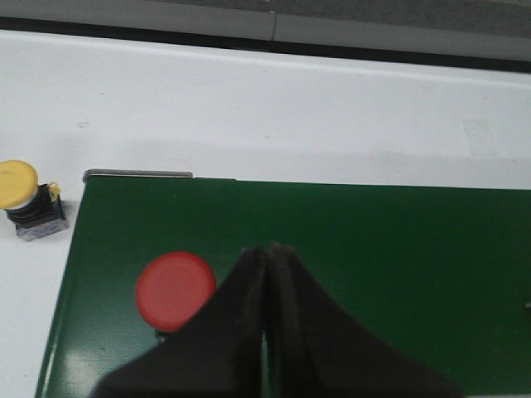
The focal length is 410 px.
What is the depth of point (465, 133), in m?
0.438
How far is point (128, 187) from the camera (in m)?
0.297
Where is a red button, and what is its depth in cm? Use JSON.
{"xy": [176, 283], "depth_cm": 21.3}
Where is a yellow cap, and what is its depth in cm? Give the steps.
Position in the image: (19, 182)
Edge pixels: (19, 160), (19, 205)
Size in pixels = 205 - 160 = 45 px
Physical size ≈ 3.4 cm
Distance from the camera = focal length * physical size / size in pixels = 410 * 3.4 / 45 = 31.0 cm
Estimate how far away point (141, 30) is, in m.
0.462
